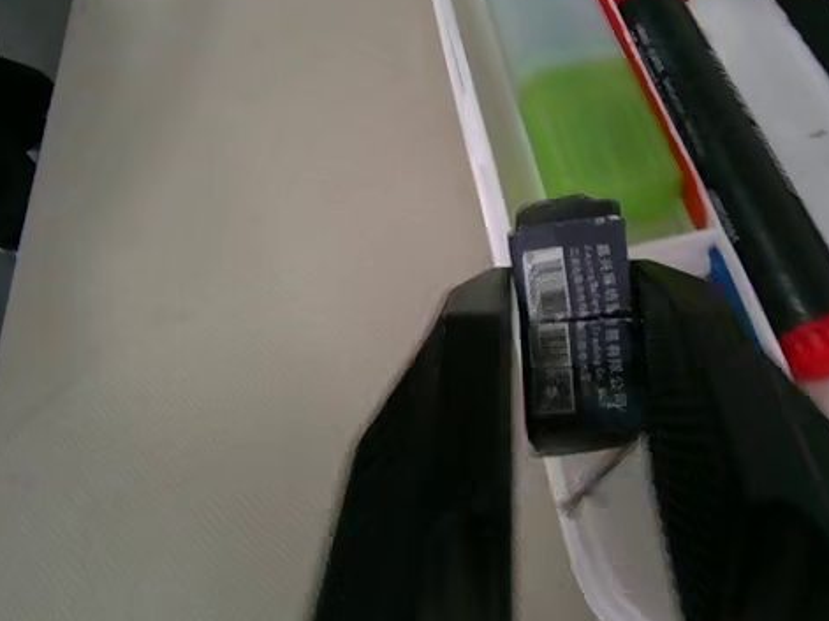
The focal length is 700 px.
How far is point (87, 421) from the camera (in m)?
0.144
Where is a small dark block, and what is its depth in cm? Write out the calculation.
Location: (578, 343)
Endpoints: (565, 197), (590, 451)
Apparent size = √((590 - 565)² + (451 - 197)²) = 255 px
True size ≈ 3.4 cm
Depth = focal length × true size / apparent size = 700 × 3.4 / 255 = 9.3 cm
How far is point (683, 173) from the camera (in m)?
0.138
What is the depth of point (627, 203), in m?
0.136
